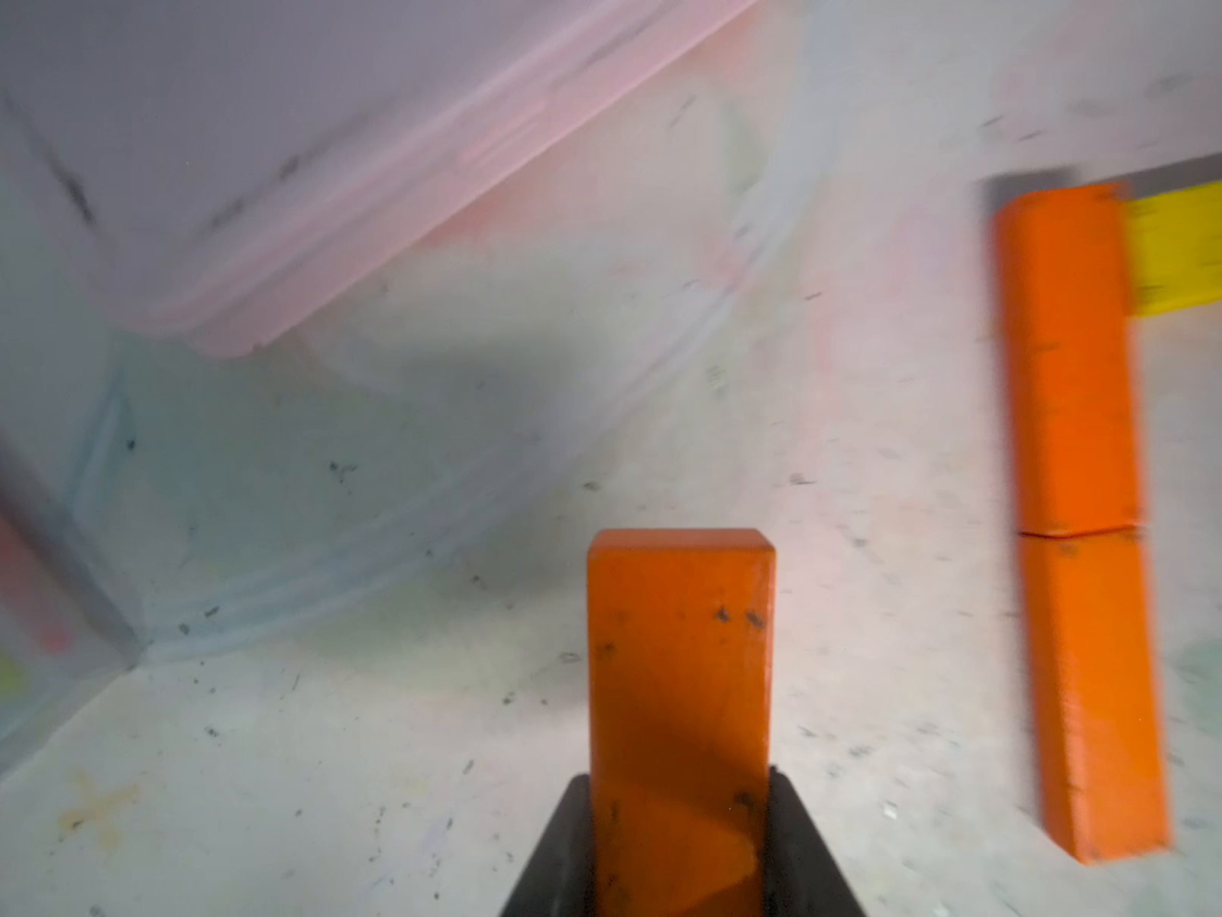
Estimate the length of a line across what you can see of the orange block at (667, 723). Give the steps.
Real size ≈ 2.7 cm
Opposite edges: (589, 723), (770, 723)
Size in the image = 770 − 589 = 181 px
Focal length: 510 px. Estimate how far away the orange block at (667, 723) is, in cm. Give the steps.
Distance from the camera = focal length × real size / size in the image = 510 × 2.7 / 181 = 7.6 cm
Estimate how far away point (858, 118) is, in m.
0.15
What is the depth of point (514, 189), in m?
0.14
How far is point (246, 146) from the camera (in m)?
0.11
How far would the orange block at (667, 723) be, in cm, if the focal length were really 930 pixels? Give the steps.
Distance from the camera = focal length × real size / size in the image = 930 × 2.7 / 181 = 13.9 cm
